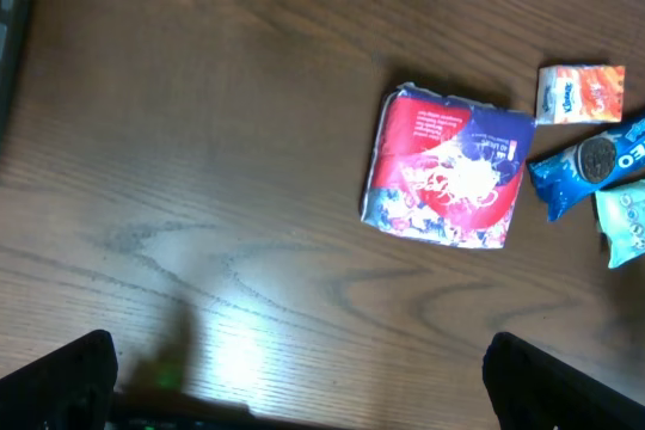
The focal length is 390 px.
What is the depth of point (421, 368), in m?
0.430
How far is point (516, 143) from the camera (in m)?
0.330
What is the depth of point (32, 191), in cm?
34.1
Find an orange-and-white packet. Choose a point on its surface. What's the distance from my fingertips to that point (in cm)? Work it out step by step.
Where the fingertips would meet: at (293, 353), depth: about 9.5 cm
Orange-and-white packet: at (579, 97), depth: about 35.6 cm
Forward = object depth - fingertip depth = 35.6 - 9.5 = 26.1 cm
Right of the fingertips: about 26.2 cm
Down from the fingertips: about -14.3 cm
Total distance = sqrt(forward^2 + right^2 + down^2) = sqrt(26.1^2 + 26.2^2 + (-14.3)^2) = 39.7 cm
